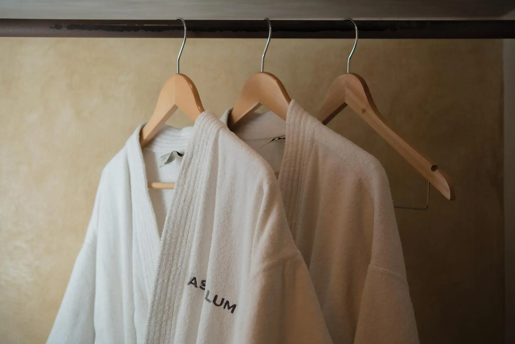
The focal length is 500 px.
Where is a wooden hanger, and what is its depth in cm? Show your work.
Pixel: (372, 115)
Edge pixels: (335, 80), (453, 199)
Apparent size = √((453 - 335)² + (199 - 80)²) = 168 px
Physical size ≈ 23.5 cm
Depth = focal length × physical size / apparent size = 500 × 23.5 / 168 = 69.9 cm
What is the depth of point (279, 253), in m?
0.58
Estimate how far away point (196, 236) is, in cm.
69.6
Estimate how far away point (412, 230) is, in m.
1.00
